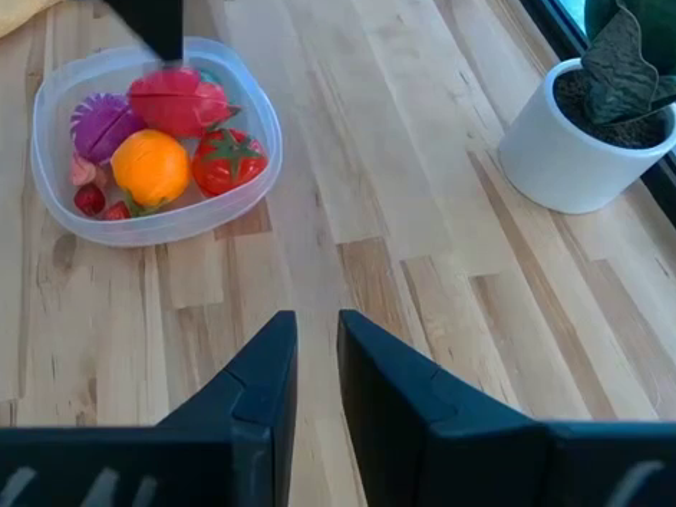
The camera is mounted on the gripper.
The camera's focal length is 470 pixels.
Question: For someone opposite the camera, to bring the red tomato at (230,157) closer to the potted plant, should I say move it to your left or right?
Answer: left

Question: If the aim is to nudge the potted plant so it ends up nearer the red tomato at (230,157), should the gripper contact the potted plant on its right or left side from the camera's perspective?
Answer: right

